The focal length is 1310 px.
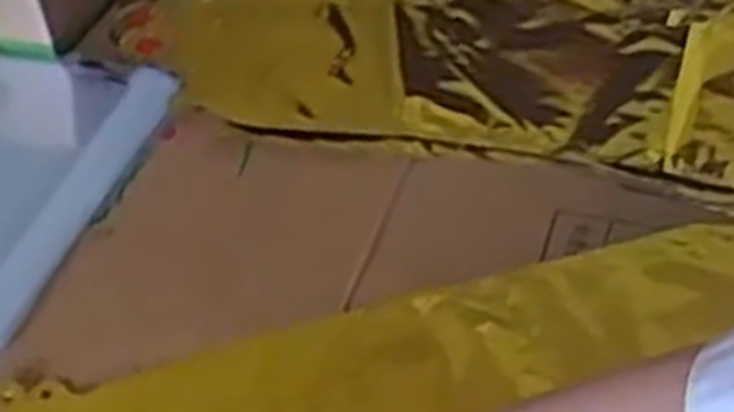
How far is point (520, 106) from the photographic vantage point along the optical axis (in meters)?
0.708

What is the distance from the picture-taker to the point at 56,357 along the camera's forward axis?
0.577 metres

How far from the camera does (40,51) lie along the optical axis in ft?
2.477

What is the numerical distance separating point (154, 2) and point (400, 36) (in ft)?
0.500

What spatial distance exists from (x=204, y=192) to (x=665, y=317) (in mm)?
233

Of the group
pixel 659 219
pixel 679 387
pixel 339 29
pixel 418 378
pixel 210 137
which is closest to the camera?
pixel 679 387

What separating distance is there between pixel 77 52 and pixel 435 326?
0.313 metres

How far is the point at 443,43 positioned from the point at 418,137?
0.085 metres

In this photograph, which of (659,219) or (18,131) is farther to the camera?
(18,131)

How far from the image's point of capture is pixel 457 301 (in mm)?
580

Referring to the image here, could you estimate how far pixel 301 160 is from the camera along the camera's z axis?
2.191ft

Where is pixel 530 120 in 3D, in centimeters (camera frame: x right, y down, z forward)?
(8.8, -4.6, 70.3)

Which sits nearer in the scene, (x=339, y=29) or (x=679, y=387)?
(x=679, y=387)

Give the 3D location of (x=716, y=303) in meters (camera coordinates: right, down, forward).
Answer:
(0.157, 0.044, 0.581)

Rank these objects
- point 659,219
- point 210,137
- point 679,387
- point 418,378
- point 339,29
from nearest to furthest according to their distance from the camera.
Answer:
point 679,387, point 418,378, point 659,219, point 210,137, point 339,29

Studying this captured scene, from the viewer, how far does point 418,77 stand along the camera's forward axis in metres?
0.722

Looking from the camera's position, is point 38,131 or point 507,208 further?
point 38,131

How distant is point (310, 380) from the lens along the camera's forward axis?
21.25 inches

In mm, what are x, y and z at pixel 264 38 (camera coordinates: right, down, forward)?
(-59, -96, 759)

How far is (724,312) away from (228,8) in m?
0.359

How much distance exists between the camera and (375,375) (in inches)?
21.35

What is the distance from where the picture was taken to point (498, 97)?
710mm

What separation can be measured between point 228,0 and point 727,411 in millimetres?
551
